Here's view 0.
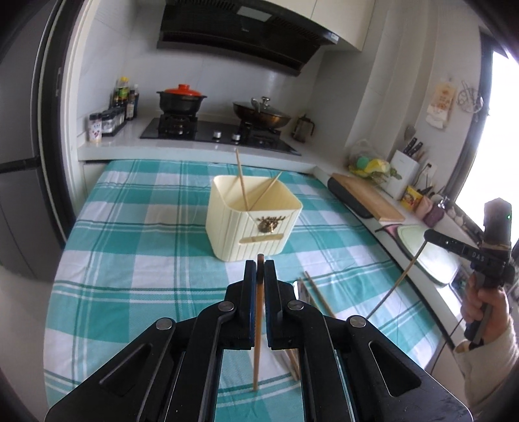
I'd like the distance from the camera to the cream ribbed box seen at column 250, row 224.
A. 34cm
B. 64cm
A.
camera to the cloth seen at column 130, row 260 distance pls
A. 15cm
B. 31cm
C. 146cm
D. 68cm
B.
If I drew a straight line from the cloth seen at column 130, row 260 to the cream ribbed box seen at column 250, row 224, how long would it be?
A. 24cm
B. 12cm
A.
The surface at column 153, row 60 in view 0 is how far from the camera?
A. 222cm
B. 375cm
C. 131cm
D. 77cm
D.
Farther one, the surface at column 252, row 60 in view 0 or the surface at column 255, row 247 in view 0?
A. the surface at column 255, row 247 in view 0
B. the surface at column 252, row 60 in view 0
B.
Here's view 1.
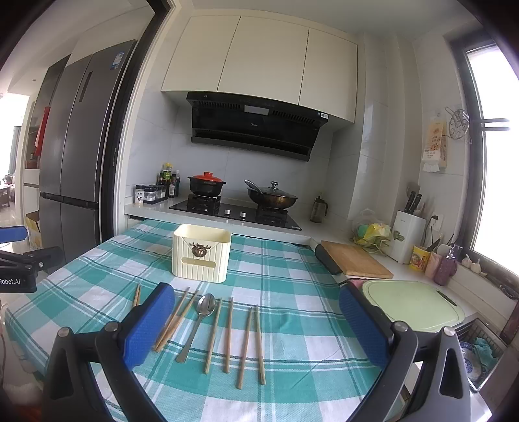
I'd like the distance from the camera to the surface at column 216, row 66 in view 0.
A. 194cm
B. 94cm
B.
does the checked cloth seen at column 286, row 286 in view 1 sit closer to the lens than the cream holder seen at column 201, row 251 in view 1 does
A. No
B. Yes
A.
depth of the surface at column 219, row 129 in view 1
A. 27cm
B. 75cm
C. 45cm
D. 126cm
D.
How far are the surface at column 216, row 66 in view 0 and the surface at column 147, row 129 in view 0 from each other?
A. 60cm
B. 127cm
A.
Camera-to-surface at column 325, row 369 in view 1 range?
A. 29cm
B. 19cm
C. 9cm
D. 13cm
A.
